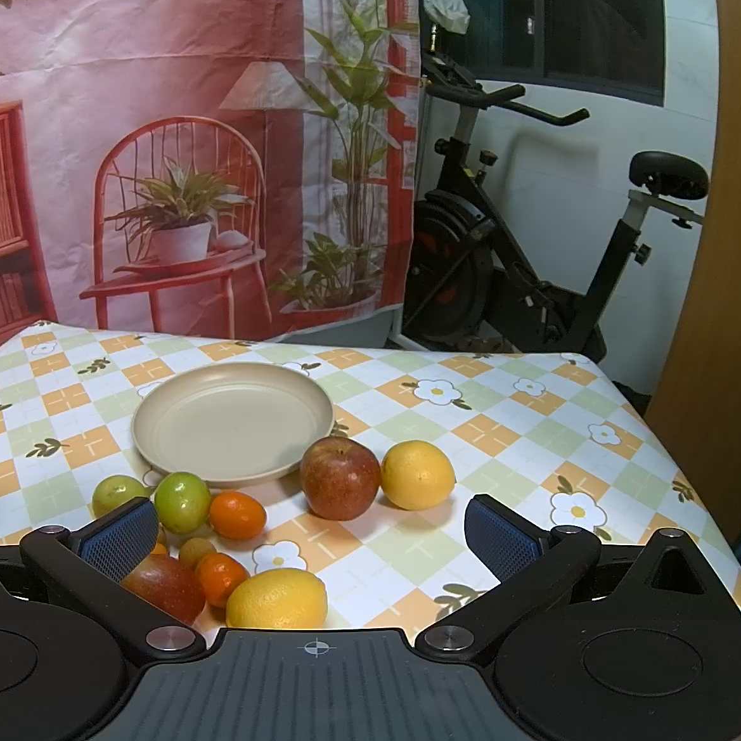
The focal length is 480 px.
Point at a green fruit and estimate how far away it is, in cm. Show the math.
Position in the image: (182, 499)
Opposite edges: (173, 473), (192, 531)
Apparent size = √((192 − 173)² + (531 − 473)²) = 61 px
Real size ≈ 4.7 cm
Distance = focal length × real size ÷ apparent size = 480 × 4.7 ÷ 61 = 37.0 cm
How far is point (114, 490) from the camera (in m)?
0.343
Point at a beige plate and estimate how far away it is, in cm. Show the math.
Position in the image: (236, 425)
Opposite edges: (133, 433), (334, 415)
Apparent size = √((334 − 133)² + (433 − 415)²) = 202 px
Real size ≈ 20.0 cm
Distance = focal length × real size ÷ apparent size = 480 × 20.0 ÷ 202 = 47.5 cm
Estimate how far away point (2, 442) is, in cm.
44.8
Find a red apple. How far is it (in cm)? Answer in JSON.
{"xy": [341, 476], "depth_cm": 34.6}
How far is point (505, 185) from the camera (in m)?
1.449
